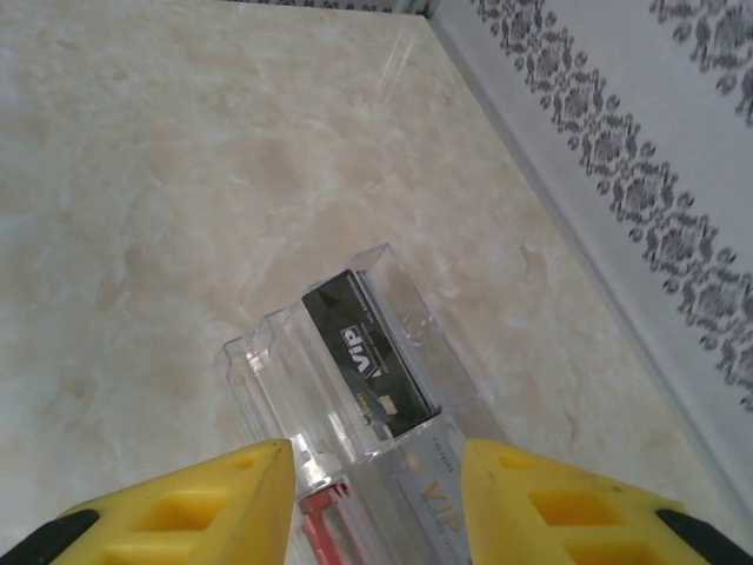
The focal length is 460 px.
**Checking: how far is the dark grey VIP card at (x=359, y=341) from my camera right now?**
It's roughly 10.0 inches from the lens.

